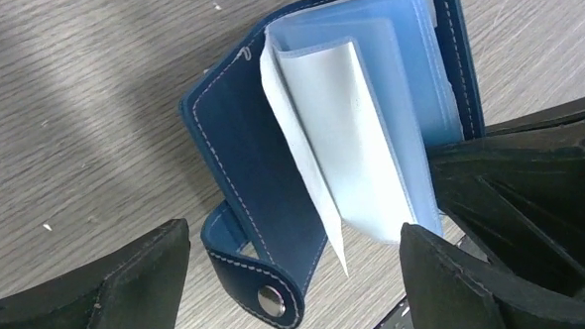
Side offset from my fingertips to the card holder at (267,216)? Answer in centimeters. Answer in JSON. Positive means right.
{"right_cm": -0.9}
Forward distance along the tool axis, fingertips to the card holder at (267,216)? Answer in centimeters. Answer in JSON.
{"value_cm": 0.8}
